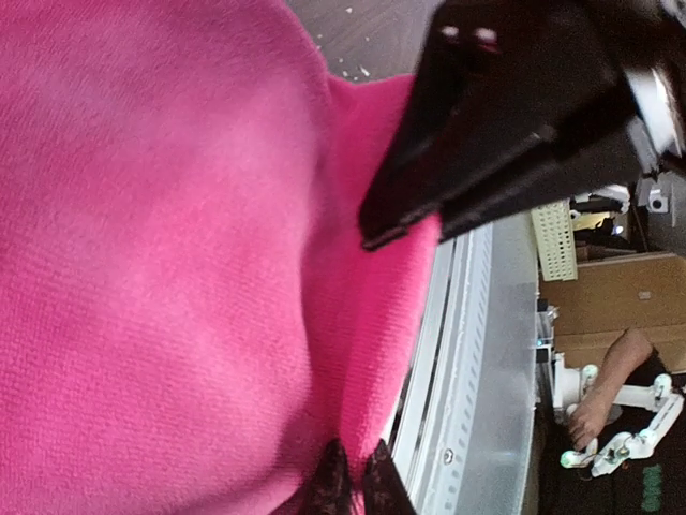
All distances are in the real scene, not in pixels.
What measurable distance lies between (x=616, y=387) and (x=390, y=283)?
86.0 cm

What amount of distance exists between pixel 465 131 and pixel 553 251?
767mm

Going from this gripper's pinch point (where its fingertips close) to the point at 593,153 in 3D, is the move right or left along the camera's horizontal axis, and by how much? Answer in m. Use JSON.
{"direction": "right", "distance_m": 0.055}

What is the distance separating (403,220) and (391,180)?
11 millimetres

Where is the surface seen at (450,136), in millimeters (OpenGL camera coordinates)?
(22, 29, -74)

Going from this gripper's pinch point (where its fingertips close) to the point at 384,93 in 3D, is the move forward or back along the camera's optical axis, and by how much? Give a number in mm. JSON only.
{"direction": "forward", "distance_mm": 19}

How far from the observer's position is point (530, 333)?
54.3 cm

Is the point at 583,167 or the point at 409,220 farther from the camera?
the point at 409,220

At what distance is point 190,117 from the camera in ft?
0.239

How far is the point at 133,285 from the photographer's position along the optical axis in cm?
6.1

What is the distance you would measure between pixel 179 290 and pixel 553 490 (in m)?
0.913

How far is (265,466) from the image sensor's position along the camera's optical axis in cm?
8.0

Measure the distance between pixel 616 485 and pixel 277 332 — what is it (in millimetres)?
868

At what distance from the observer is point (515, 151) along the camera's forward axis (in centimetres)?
7.2

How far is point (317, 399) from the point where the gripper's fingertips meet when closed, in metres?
0.020

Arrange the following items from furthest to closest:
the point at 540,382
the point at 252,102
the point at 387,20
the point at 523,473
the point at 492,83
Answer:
the point at 540,382 → the point at 523,473 → the point at 387,20 → the point at 252,102 → the point at 492,83

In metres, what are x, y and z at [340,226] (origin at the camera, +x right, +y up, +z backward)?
(-0.004, 0.012, -0.107)

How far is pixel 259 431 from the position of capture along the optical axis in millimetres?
80

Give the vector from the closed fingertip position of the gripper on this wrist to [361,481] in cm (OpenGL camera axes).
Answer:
(0.1, 0.3, 1.9)

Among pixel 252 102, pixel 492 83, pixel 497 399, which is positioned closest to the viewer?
pixel 492 83

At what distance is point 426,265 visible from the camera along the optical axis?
0.094m

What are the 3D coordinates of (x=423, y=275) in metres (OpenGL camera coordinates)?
(0.019, -0.002, -0.094)

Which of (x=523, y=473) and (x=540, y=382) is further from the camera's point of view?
(x=540, y=382)

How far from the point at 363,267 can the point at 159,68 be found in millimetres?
74

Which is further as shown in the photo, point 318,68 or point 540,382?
point 540,382

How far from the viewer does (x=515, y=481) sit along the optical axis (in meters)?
0.406

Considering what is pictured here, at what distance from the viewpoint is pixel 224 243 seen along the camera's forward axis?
0.080 metres
